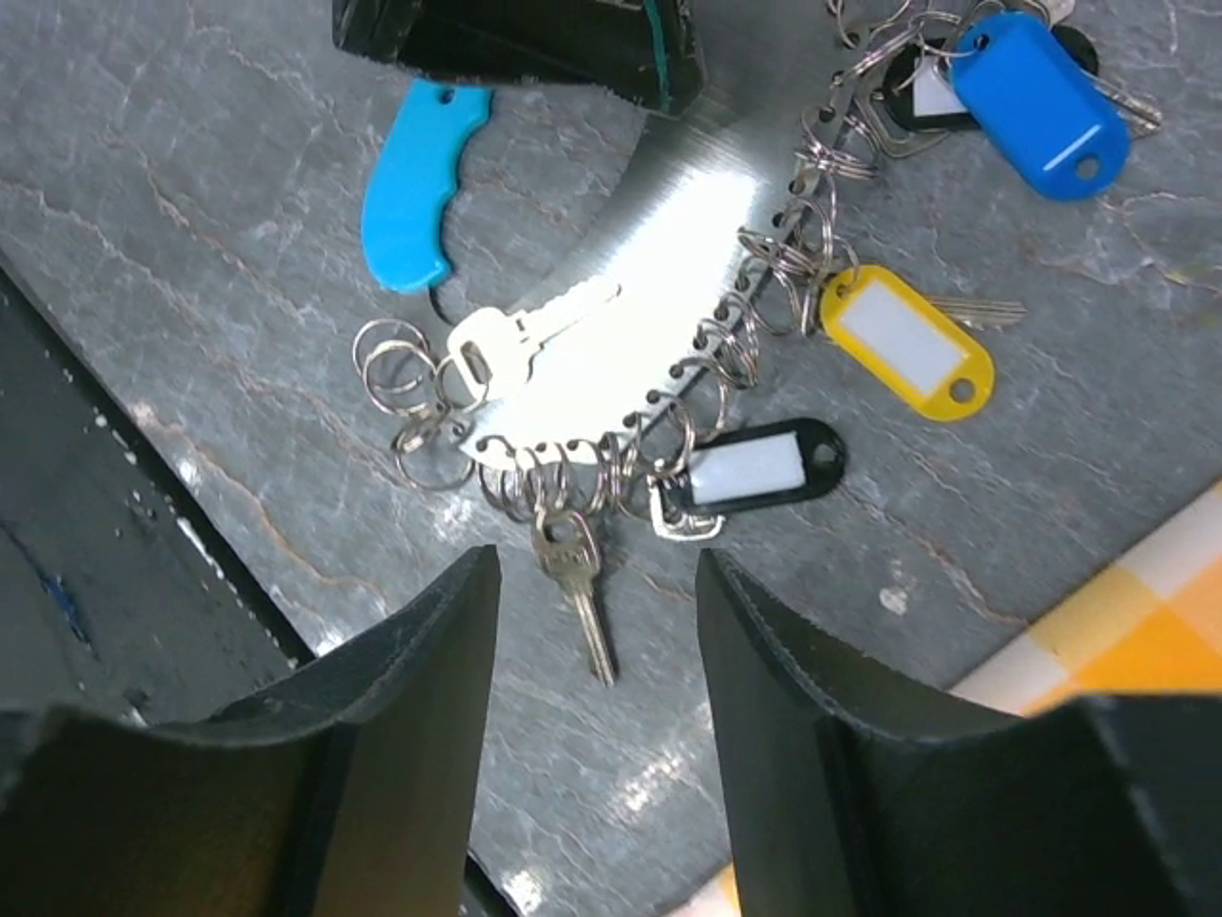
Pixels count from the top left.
Input: If I tell a helper to swap the yellow tag at (875, 316) with the key at (569, 558), in which direction would they carry the key at (569, 558) across the image, left or right?
Output: Right
Input: If the picture were rotated 270 degrees clockwise, would the yellow tag at (875, 316) appear above or below the key at (569, 558)?
Output: Above
